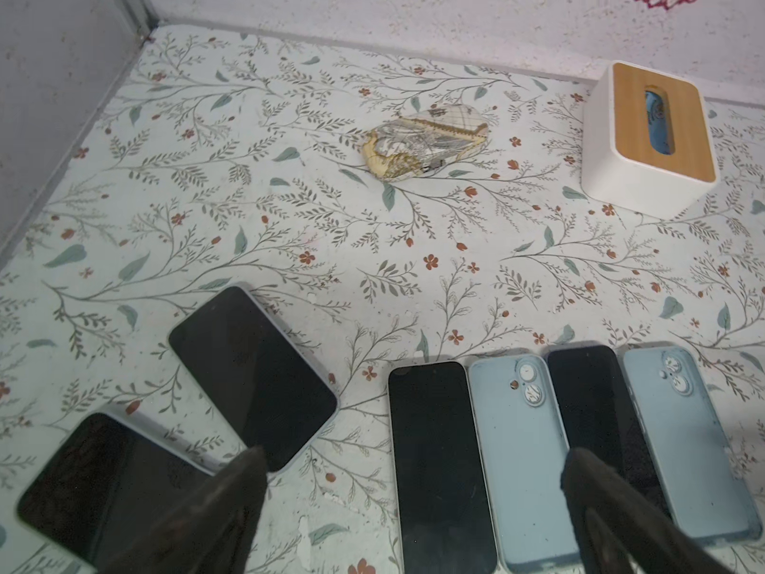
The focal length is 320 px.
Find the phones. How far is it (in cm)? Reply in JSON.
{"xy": [440, 461], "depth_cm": 25.7}
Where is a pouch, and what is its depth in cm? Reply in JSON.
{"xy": [424, 144], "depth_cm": 36.0}
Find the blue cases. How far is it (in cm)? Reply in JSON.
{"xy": [519, 461], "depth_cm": 26.9}
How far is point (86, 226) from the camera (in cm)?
31.5
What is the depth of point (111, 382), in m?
0.262
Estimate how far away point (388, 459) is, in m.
0.261
